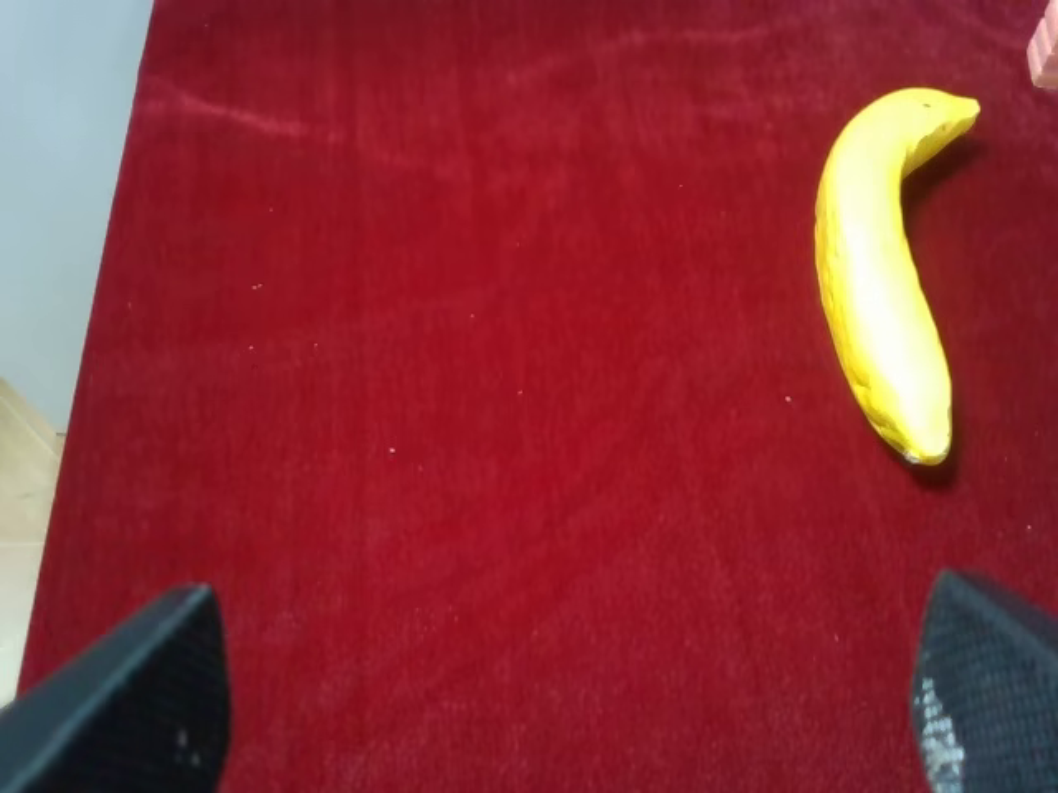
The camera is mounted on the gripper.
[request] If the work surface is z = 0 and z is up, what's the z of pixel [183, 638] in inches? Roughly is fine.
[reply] approximately 11 inches
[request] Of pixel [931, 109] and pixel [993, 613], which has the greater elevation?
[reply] pixel [993, 613]
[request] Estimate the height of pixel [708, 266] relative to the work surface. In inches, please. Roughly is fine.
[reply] approximately 0 inches
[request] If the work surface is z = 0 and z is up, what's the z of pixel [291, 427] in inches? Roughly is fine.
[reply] approximately 0 inches
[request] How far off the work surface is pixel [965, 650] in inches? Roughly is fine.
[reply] approximately 10 inches
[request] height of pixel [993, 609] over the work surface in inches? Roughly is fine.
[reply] approximately 11 inches
